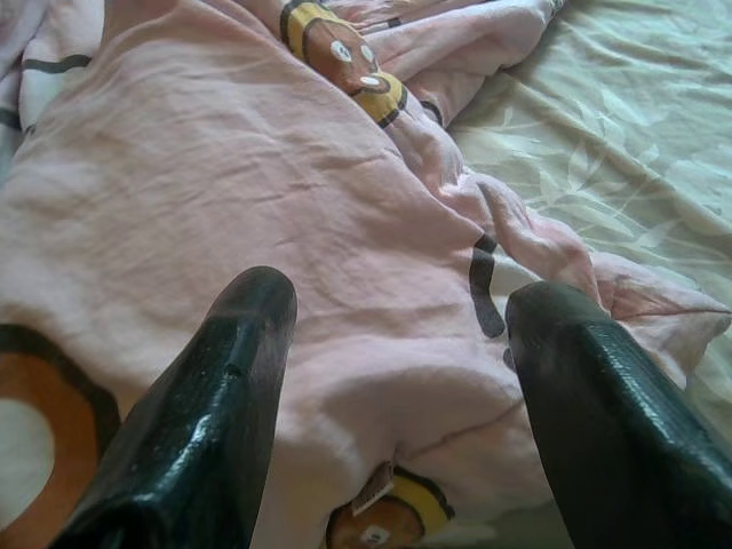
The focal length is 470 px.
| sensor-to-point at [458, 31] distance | 285 millimetres |
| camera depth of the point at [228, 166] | 180 millimetres |
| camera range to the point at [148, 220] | 169 millimetres |
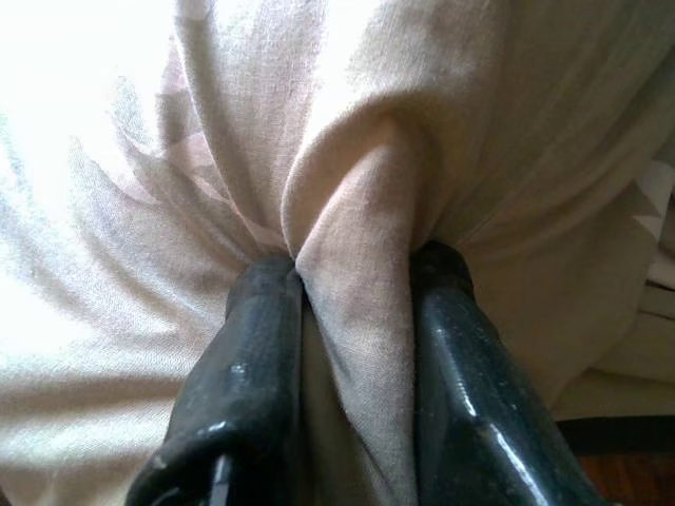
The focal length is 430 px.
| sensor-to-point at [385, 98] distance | 62 millimetres |
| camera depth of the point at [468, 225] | 87 millimetres |
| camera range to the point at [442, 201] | 76 millimetres |
